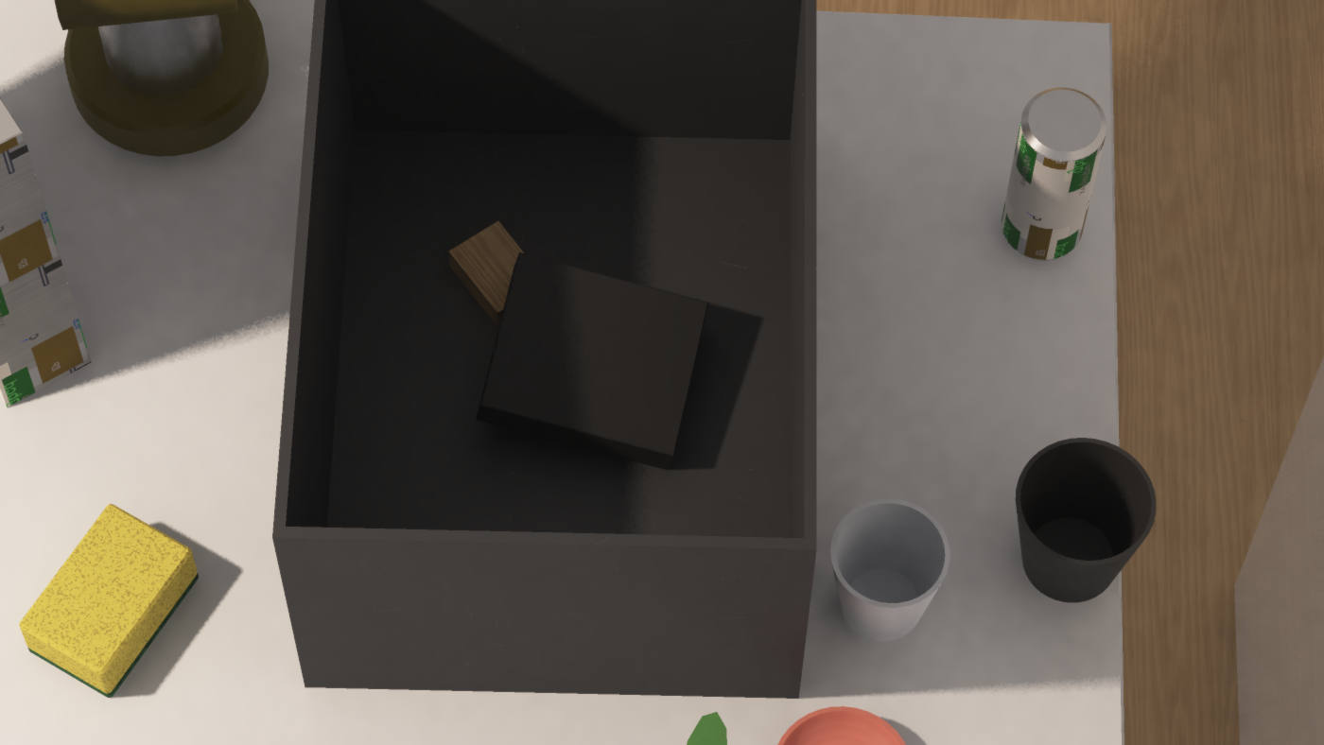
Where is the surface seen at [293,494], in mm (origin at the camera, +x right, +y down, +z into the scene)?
(-207, 69, 1957)

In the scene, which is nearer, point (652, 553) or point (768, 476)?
point (652, 553)

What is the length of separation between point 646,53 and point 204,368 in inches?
13.56

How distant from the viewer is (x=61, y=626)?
6.835ft

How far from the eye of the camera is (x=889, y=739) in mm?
2084

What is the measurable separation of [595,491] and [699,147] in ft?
0.847

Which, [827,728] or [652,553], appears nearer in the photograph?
[652,553]

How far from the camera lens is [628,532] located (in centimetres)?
215.6

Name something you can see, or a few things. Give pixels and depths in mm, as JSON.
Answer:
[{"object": "sponge", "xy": [109, 600], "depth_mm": 2091}, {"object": "block", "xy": [487, 267], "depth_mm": 2218}]

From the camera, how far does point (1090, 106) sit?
214.7 cm

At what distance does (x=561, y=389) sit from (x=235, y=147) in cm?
30.1

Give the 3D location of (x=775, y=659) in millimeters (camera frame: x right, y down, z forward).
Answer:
(67, 170, 2056)

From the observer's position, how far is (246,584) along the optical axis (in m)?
2.141

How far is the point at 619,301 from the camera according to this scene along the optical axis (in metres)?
2.177

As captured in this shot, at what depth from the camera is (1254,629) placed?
305.0 centimetres

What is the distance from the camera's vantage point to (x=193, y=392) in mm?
2201

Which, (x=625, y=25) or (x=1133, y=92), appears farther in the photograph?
(x=1133, y=92)

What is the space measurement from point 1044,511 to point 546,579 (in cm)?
35.8
